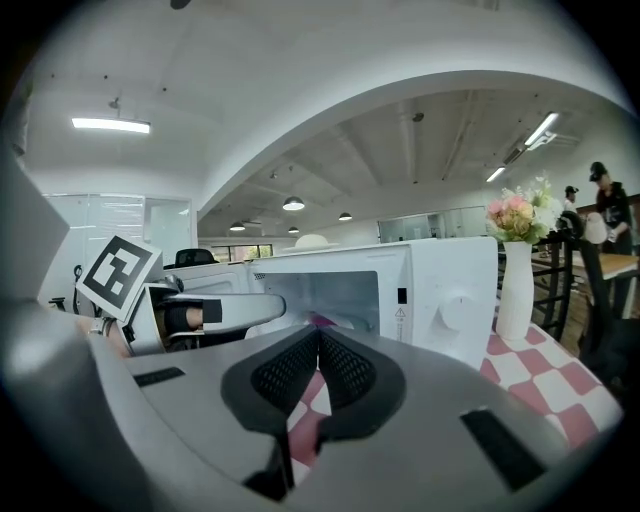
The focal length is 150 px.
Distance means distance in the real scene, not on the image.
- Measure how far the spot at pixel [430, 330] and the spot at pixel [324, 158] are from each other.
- I get 3930 millimetres.
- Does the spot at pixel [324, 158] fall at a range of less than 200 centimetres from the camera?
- Nope.
